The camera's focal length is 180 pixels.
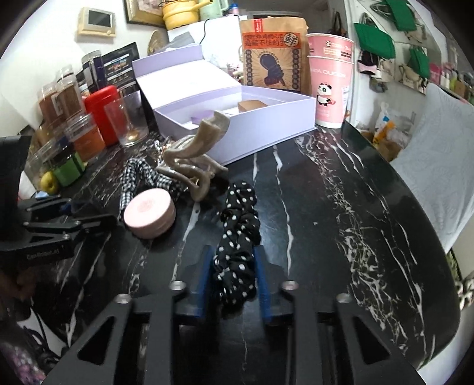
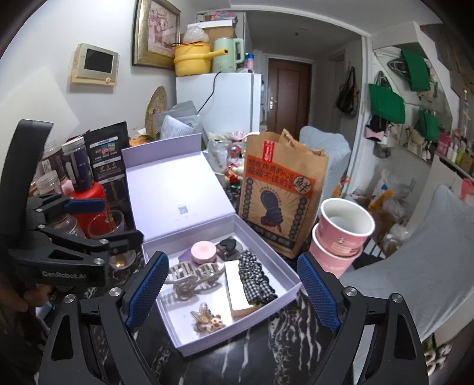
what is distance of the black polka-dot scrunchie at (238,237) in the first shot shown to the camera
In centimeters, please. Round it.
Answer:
12 cm
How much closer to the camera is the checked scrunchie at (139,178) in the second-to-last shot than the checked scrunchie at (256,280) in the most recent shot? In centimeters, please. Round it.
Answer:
6 cm
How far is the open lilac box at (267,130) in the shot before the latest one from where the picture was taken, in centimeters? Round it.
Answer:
23 cm
